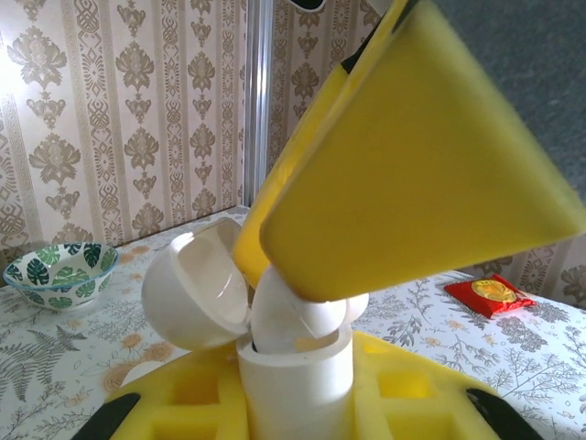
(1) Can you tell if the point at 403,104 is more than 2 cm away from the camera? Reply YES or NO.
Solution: YES
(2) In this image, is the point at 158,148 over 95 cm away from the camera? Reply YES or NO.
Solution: NO
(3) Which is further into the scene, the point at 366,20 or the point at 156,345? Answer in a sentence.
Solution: Checking the point at 366,20 against the point at 156,345, the farther from the camera turns out to be the point at 366,20.
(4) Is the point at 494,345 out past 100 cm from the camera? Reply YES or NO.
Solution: NO
